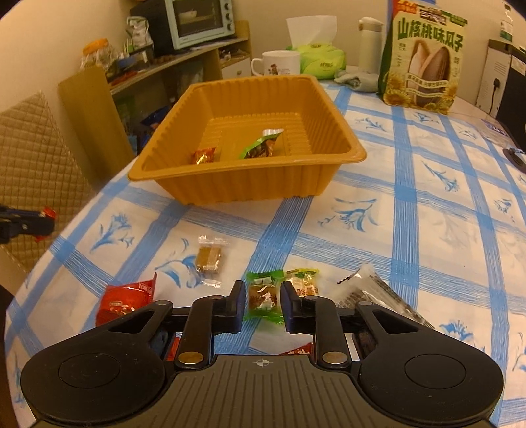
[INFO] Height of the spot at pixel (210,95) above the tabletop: 4 cm
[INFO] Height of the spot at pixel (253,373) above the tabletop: 12 cm
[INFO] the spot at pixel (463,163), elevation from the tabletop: 0 cm
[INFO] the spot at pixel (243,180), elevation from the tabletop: 4 cm
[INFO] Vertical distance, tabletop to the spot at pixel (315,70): 3 cm
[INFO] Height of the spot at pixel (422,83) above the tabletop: 7 cm
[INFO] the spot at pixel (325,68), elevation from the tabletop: 3 cm
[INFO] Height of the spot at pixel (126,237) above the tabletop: 0 cm
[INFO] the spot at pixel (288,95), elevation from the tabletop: 3 cm
